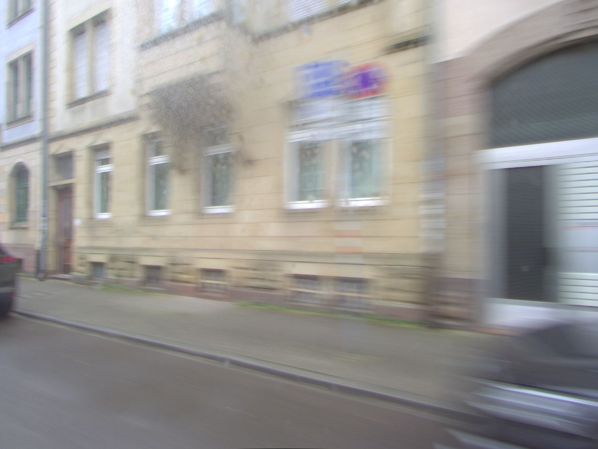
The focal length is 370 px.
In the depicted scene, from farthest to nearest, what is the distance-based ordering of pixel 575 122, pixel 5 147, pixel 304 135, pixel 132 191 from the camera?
1. pixel 5 147
2. pixel 132 191
3. pixel 575 122
4. pixel 304 135

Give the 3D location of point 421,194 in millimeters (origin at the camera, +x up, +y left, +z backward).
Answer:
(469, -1952, -6003)

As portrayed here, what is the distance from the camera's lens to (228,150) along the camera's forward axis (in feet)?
27.2

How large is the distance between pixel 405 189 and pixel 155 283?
6.50 m

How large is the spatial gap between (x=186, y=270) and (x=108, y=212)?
3.84m

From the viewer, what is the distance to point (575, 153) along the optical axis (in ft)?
17.1

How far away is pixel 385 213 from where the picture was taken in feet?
20.5

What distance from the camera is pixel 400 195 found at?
6128 mm

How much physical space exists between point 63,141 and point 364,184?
9.91 m

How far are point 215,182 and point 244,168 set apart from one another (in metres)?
1.53

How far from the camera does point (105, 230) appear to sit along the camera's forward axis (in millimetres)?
10110

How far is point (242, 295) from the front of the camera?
24.7 feet

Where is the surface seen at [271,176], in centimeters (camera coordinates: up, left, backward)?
(93, 57, -737)

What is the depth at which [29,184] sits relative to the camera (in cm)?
1295

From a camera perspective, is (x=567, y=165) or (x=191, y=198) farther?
(x=191, y=198)

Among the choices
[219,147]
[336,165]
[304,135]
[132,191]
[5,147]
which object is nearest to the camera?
[304,135]

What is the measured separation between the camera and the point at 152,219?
9206 mm

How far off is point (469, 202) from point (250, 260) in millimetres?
4152

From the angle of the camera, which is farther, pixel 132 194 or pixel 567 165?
pixel 132 194

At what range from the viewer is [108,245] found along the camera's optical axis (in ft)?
32.9

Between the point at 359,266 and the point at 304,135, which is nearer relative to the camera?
the point at 304,135

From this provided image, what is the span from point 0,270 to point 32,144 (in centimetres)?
781

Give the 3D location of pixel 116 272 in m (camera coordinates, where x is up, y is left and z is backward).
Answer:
(-1.24, 4.92, -9.66)
